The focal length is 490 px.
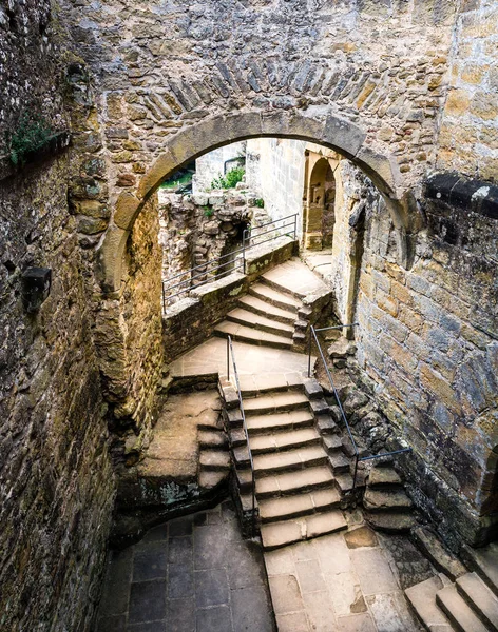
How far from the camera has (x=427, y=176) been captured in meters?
4.55

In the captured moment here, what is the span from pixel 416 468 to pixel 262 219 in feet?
24.7

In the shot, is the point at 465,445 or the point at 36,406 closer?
the point at 36,406

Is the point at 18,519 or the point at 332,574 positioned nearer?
the point at 18,519

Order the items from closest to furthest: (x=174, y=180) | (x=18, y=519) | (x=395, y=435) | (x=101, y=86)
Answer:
(x=18, y=519) < (x=101, y=86) < (x=395, y=435) < (x=174, y=180)

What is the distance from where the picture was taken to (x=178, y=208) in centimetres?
1116

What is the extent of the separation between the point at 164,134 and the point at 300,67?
1.27 m

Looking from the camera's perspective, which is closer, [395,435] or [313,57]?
[313,57]

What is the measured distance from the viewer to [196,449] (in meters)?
5.66

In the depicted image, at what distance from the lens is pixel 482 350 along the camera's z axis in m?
4.14

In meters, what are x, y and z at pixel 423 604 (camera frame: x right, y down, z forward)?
(1.60, 2.64, 4.46)

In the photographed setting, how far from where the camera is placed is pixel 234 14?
3863 millimetres

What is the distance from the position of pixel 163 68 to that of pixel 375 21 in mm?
1791

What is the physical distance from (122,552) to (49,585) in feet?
6.58

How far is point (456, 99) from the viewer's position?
13.6ft

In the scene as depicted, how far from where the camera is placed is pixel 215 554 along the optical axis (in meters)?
5.15

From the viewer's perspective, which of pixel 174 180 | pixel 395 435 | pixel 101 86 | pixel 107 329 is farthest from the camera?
pixel 174 180

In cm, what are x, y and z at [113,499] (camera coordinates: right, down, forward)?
(-143, 194, 513)

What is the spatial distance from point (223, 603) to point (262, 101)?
4648 mm

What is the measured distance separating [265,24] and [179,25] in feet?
2.25

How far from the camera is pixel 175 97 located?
401 cm

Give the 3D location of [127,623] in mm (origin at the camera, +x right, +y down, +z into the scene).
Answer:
(-1127, 2845, 4504)

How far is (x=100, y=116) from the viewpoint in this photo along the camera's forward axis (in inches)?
157
